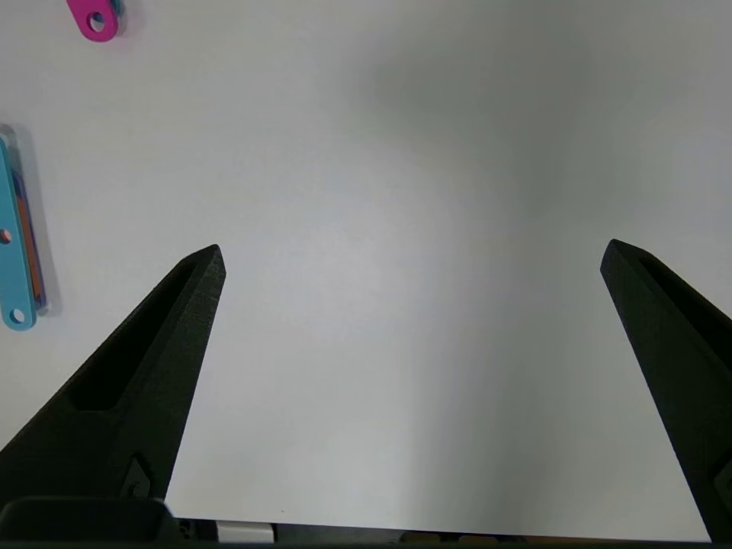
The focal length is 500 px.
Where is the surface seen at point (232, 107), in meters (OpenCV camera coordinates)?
(-0.073, -0.091, 0.274)

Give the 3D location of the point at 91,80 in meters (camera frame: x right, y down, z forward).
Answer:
(-0.150, -0.107, 0.275)

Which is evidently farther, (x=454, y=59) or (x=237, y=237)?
(x=237, y=237)

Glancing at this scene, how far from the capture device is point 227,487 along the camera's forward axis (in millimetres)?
346

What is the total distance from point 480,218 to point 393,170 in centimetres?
5.6

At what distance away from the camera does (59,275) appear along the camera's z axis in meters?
0.31

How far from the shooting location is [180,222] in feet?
0.96

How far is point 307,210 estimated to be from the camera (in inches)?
11.28

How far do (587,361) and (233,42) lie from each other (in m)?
0.27

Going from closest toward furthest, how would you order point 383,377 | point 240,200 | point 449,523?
point 240,200, point 383,377, point 449,523

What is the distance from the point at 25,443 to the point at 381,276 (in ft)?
0.75

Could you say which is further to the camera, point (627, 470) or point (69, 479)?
point (627, 470)

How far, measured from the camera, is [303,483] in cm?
34.0

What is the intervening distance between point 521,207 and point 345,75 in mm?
120

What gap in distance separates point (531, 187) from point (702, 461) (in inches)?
8.16

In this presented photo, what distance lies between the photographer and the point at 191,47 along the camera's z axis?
26.6 cm

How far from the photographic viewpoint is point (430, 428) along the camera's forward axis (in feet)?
1.05

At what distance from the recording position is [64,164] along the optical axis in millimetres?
290

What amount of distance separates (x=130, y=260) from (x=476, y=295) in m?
0.21

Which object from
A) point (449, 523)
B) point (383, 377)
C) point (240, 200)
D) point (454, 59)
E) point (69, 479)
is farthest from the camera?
point (449, 523)

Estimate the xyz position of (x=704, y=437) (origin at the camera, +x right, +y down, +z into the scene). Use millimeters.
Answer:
(60, 29, 86)

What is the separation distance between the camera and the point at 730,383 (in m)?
0.08

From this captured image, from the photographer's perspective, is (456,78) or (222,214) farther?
(222,214)
